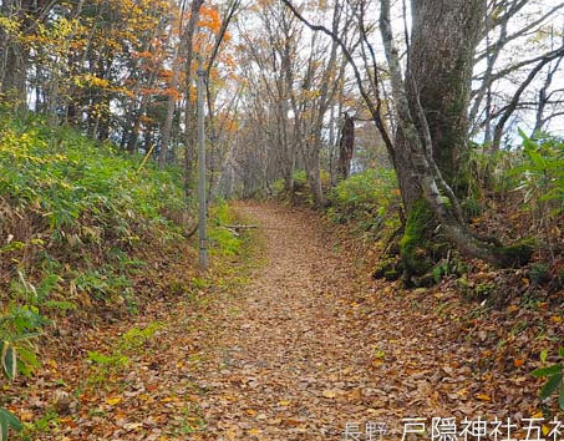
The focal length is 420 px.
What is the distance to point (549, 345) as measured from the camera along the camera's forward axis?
358 cm

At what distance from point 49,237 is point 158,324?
6.20 ft

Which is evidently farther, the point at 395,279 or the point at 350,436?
the point at 395,279

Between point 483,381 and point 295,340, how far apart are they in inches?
89.7

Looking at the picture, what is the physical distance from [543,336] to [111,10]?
16390mm

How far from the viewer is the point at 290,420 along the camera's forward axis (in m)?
3.55

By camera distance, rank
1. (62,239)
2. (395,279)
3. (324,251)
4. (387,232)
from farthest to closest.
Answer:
(324,251) → (387,232) → (395,279) → (62,239)

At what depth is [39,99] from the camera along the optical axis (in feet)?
59.4

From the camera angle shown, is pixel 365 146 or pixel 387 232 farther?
pixel 365 146

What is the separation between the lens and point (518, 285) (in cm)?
447

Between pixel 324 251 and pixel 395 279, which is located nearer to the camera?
pixel 395 279

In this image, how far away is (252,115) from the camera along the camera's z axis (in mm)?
28058

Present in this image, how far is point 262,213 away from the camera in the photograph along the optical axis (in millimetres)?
19444

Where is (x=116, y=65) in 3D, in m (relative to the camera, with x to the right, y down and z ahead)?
(-7.37, -6.87, 18.51)

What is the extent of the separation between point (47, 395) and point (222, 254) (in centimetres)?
635

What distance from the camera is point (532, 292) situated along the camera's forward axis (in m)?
4.26

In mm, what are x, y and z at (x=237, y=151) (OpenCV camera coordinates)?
(-4248, -6450, 39284)

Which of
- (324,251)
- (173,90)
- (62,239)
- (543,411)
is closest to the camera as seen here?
(543,411)

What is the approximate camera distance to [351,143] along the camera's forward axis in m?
16.7

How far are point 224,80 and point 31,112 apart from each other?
379 inches

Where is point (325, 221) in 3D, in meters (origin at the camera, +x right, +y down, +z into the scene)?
(1.43, 0.03, 14.01)

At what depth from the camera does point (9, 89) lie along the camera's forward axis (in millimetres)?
9790

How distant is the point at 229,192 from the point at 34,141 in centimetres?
3250
